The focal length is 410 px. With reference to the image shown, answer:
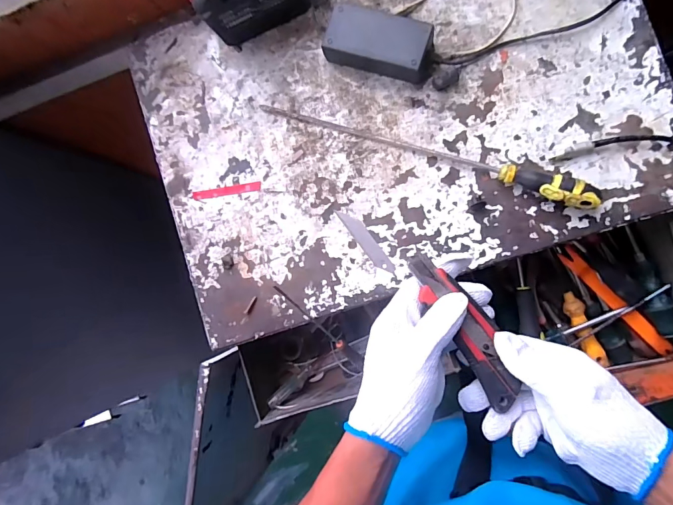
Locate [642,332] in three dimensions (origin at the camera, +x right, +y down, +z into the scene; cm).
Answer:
(40.3, 10.5, 51.5)

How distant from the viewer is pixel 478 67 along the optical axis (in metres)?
0.449

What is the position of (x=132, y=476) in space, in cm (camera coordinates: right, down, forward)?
(-72.6, 79.9, 147.5)

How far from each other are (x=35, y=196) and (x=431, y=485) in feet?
2.476

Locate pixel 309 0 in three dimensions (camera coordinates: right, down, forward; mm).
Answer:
(-30, -292, 474)

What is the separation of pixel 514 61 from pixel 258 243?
0.359 m

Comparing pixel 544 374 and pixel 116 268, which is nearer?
pixel 544 374

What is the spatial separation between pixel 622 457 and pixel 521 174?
0.886 feet

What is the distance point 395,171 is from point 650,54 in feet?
0.965

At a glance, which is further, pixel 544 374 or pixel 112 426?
pixel 112 426

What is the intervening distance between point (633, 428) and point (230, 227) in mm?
439

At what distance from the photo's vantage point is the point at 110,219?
880mm

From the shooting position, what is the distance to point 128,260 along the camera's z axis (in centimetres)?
93.5

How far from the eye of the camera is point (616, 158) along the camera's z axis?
0.425m

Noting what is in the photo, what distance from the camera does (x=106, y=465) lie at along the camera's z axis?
1.515 m

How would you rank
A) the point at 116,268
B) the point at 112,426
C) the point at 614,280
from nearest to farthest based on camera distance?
the point at 614,280 < the point at 116,268 < the point at 112,426

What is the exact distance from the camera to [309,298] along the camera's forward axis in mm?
488

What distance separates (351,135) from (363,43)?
97 mm

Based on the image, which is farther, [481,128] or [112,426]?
[112,426]

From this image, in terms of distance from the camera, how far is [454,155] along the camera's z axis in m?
0.454

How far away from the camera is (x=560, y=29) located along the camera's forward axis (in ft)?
1.422

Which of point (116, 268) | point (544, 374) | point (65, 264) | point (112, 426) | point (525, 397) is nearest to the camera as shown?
point (544, 374)

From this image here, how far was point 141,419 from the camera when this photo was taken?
1465 millimetres
